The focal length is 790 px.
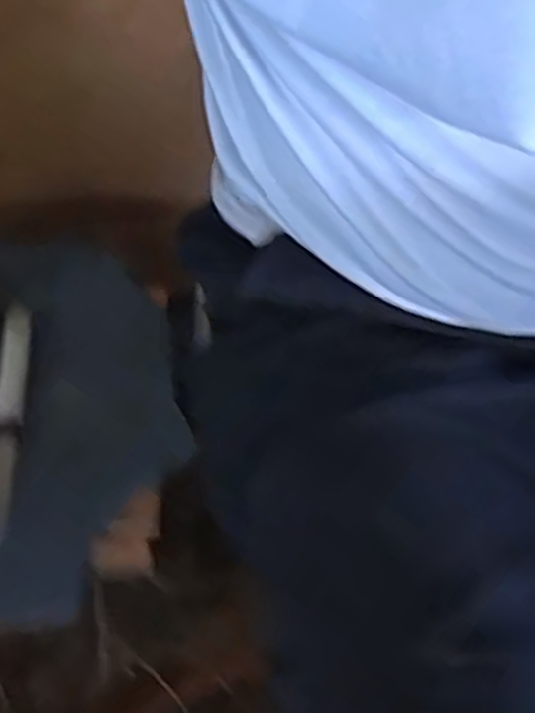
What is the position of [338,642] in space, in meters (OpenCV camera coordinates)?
(0.028, 0.115, 0.328)

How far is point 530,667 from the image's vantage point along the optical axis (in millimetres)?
317

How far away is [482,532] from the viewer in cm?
34.3

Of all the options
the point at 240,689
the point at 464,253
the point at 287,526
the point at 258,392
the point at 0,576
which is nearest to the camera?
the point at 464,253

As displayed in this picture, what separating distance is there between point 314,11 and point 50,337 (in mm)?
523

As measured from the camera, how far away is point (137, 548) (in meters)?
0.715

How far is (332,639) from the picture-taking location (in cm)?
33.0

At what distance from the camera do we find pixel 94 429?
2.221 feet

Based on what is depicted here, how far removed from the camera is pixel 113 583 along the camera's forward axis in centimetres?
79.6

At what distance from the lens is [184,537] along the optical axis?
83.1 cm

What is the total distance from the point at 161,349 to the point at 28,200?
0.200 meters

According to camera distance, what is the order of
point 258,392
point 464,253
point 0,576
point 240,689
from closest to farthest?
1. point 464,253
2. point 258,392
3. point 0,576
4. point 240,689

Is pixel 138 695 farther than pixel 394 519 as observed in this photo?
Yes

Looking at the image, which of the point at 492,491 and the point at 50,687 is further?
the point at 50,687

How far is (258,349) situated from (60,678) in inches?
18.61

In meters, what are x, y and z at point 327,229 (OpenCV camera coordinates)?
(0.027, -0.059, 0.361)

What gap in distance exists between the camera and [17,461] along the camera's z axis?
0.650m

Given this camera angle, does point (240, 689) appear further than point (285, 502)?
Yes

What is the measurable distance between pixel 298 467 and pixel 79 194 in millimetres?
497

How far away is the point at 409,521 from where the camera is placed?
0.341 metres

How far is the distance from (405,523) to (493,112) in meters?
0.177

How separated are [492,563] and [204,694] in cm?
43.7

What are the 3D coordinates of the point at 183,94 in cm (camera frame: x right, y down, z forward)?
(-8.3, -26.1, 77.0)
